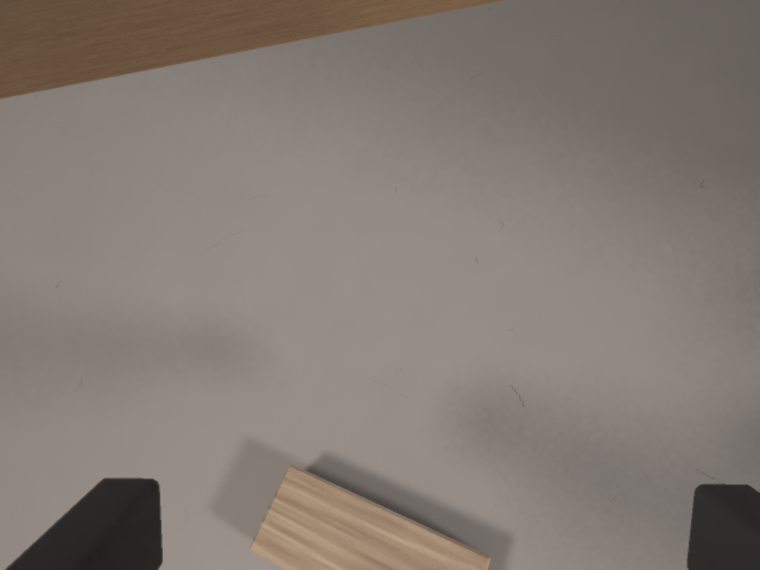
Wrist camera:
### How far must I translate sideways so my jaws align with point 310,206 (centimetres)? Number only. Use signs: + is left.
4.5

### Determine the axial distance between the fingertips and the block. [centimetres] Number only.
7.5

### Before grasping the block, what lateral and vertical alignment move is needed (centimetres)? Number only. Count left and up as positive.
[1.8, -5.3]

### fingertips to point 390,165, full move in tool frame pls
[centimetres] Number only. Count left and up and forward as positive.
[0.0, 8.6, 20.0]

